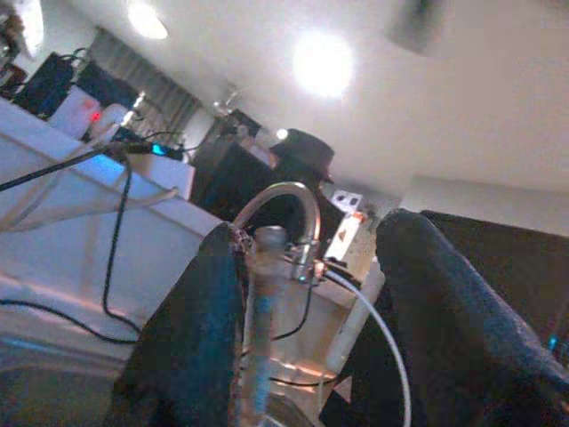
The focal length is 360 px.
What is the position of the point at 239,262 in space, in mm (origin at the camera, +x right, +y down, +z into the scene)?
(-11, 10, 86)

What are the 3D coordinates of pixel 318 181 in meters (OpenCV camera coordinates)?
(0.076, -0.087, 0.858)

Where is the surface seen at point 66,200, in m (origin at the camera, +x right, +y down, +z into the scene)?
(-0.293, -0.025, 0.480)

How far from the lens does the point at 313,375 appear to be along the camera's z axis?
2.608ft

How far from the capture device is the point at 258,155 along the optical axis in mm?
730

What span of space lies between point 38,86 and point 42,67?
27 millimetres

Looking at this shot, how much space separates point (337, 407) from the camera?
648 millimetres

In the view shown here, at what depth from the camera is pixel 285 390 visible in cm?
71.8

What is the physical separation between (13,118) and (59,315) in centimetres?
26.6

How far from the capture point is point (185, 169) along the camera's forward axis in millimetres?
524

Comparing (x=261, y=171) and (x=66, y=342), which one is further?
(x=261, y=171)

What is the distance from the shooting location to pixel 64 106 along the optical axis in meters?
0.503

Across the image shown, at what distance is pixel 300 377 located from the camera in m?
0.781

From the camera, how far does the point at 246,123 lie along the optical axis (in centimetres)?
81.3

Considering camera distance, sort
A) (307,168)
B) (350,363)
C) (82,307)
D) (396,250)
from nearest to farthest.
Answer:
(396,250) → (82,307) → (350,363) → (307,168)

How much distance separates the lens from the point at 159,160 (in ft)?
1.662

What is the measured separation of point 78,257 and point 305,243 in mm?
327

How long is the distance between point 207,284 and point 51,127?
47.6 centimetres

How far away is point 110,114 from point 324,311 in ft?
1.814

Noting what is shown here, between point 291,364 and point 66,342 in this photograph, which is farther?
point 291,364

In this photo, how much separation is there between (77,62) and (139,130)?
120mm

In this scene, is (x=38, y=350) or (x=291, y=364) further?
(x=291, y=364)

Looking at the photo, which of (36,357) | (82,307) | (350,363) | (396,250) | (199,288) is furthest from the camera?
(350,363)
